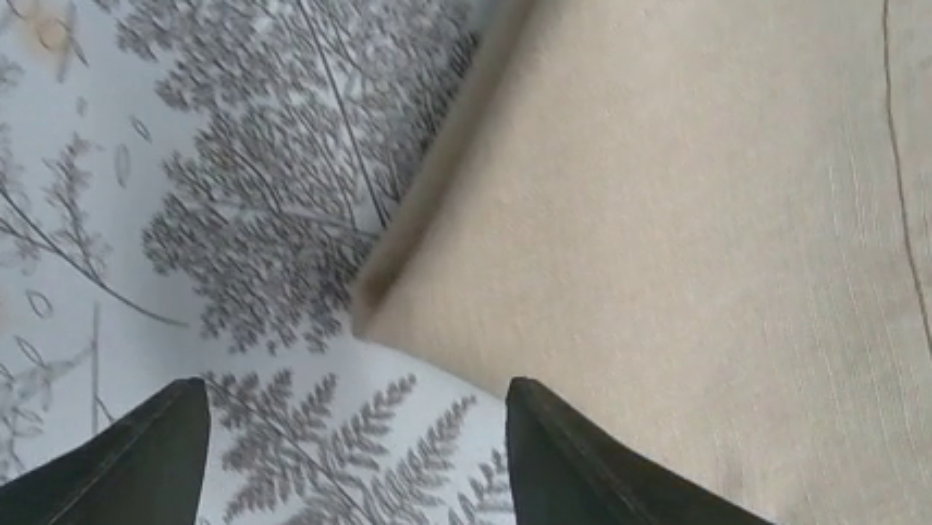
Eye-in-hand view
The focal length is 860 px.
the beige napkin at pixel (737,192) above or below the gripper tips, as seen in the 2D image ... above
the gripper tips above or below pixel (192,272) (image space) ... below
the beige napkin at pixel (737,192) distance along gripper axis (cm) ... 8.6
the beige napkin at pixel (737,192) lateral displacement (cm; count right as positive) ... 10.2
